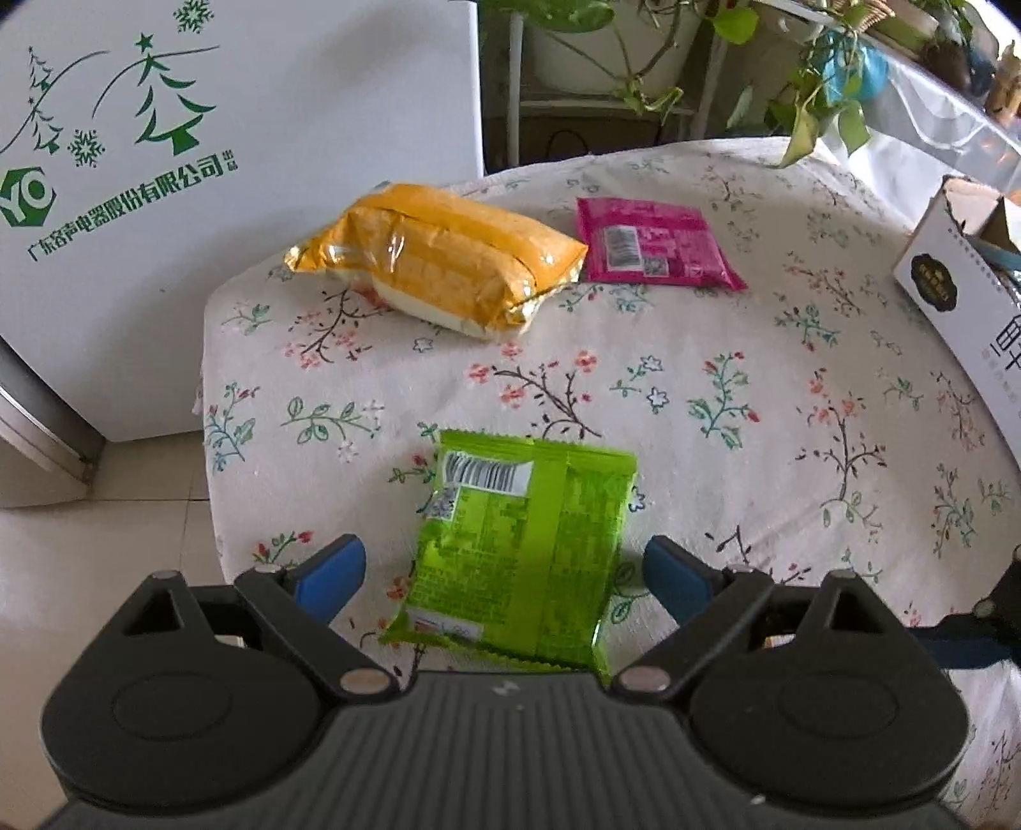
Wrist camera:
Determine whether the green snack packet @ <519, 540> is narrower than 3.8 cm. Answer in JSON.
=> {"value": false}
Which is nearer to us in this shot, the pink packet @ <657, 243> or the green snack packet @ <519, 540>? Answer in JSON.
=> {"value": "green snack packet"}
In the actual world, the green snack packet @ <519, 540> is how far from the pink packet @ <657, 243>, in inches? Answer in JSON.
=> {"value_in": 6.8}
